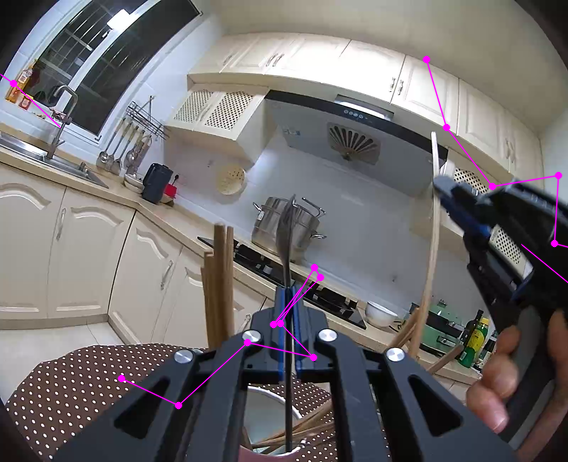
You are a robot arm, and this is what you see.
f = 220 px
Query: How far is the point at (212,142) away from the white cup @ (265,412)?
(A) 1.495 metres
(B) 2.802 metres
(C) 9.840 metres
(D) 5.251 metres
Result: A
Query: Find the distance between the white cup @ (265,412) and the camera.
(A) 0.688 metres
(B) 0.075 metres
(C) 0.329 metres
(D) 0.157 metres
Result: D
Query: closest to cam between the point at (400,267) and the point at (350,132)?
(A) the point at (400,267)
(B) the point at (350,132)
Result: B
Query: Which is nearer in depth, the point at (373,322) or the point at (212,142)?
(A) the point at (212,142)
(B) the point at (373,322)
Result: B
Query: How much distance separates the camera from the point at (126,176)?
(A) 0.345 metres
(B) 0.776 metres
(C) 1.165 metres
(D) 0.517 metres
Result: C
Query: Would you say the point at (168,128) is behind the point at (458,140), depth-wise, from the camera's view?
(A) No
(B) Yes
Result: B
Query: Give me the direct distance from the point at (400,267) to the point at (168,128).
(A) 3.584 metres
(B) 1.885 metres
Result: B
